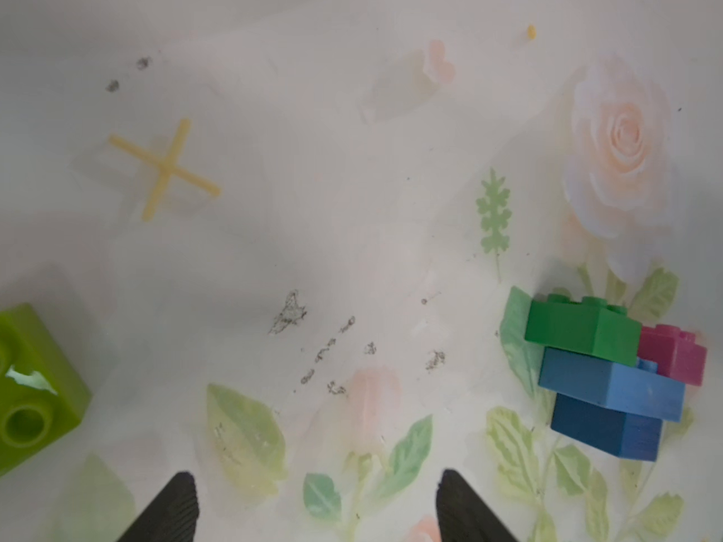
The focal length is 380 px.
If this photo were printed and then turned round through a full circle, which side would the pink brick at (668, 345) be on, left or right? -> right
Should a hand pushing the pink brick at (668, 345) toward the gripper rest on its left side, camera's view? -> no
